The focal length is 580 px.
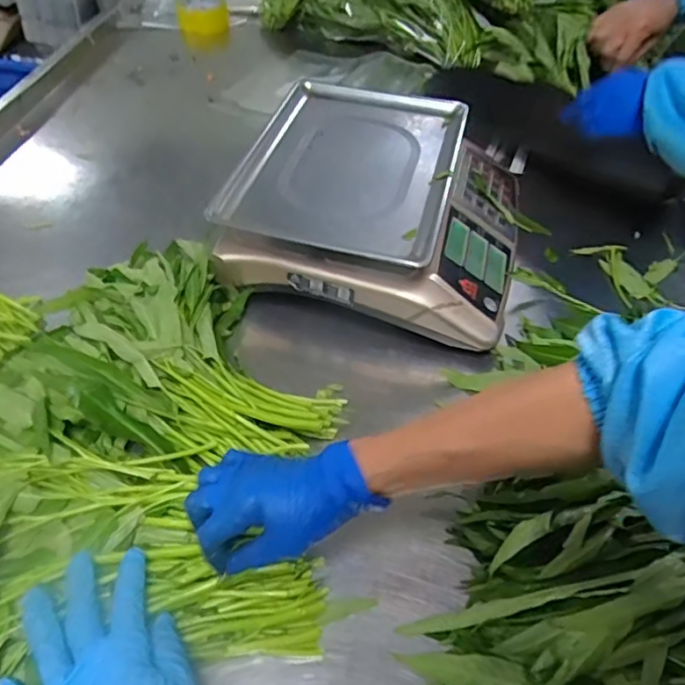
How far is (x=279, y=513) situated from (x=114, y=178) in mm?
639

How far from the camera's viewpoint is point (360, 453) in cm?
40.8

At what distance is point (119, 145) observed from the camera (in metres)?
0.868

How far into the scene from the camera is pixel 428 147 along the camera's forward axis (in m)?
0.733

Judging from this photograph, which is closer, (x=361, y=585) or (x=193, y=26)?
(x=361, y=585)

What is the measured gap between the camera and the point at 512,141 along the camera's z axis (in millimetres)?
878

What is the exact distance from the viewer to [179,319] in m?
0.582

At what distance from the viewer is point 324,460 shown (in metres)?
0.417

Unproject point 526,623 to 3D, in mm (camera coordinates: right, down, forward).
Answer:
(140, 213, 437)

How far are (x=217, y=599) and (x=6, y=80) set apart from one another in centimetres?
148.2

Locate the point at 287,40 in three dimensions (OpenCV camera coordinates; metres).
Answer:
(-0.109, -0.597, 1.142)

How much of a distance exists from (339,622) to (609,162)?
0.704 m

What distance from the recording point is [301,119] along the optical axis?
2.437ft

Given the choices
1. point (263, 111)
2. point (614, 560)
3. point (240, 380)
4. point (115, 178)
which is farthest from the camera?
point (263, 111)

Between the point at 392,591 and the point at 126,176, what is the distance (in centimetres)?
68.1

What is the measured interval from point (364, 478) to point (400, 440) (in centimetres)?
3.6

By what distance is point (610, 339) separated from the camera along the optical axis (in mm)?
336

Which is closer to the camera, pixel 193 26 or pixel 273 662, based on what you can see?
pixel 273 662

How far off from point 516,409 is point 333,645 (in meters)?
0.248

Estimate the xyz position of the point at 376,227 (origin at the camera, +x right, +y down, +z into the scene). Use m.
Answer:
(0.036, -0.123, 0.619)

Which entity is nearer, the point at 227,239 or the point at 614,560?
the point at 614,560

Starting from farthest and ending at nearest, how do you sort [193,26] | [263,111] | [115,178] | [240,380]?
[193,26] > [263,111] > [115,178] > [240,380]

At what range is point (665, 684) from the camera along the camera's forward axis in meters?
0.398
